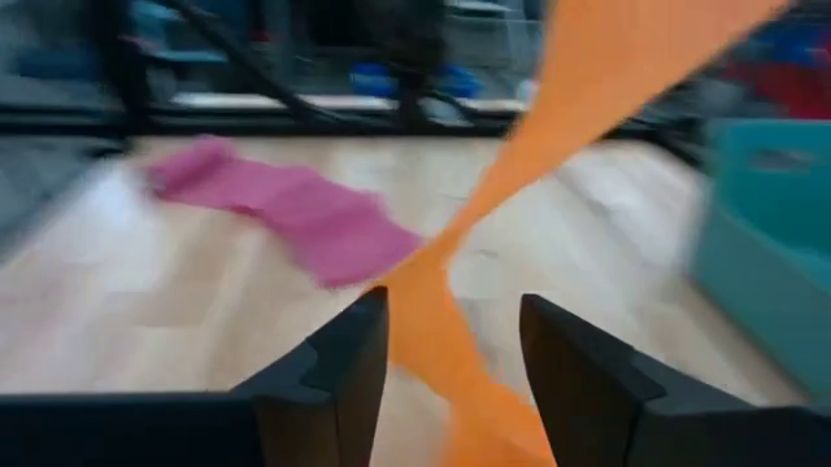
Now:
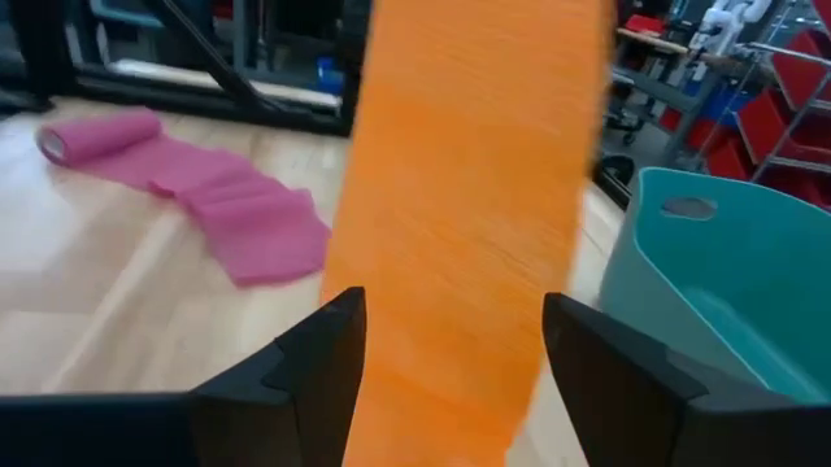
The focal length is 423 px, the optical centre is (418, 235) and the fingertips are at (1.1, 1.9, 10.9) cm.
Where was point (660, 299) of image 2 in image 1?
[762, 261]
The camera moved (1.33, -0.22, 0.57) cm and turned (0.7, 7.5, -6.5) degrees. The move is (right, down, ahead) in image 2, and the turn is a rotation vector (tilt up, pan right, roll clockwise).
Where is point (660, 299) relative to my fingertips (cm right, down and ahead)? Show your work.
Same point in image 1: (762, 261)
Lens distortion: small, but the point shifts too little to triangulate reliably
Estimated depth ≈ 29.6 cm
Right of the camera ≈ 17.1 cm
Down from the camera ≈ 4.5 cm
Offset = (right, down, depth) − fingertips = (17.1, 4.5, 29.6) − (1.1, 1.9, 10.9) = (16.0, 2.6, 18.7) cm
Would closing now pinch that exact spot? no
